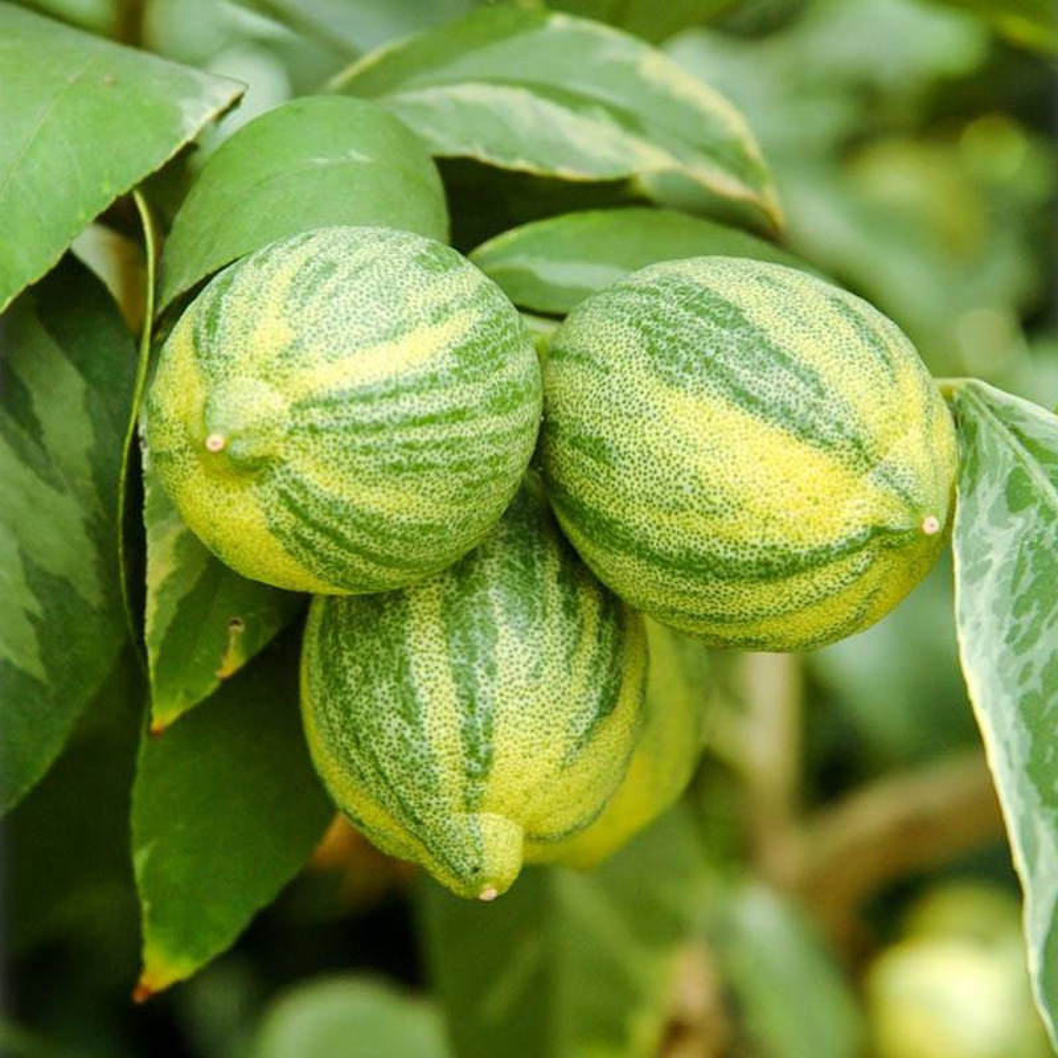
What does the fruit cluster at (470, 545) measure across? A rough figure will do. approx. 11 cm
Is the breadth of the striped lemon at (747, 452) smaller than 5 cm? no
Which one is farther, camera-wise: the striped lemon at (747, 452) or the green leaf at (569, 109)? the green leaf
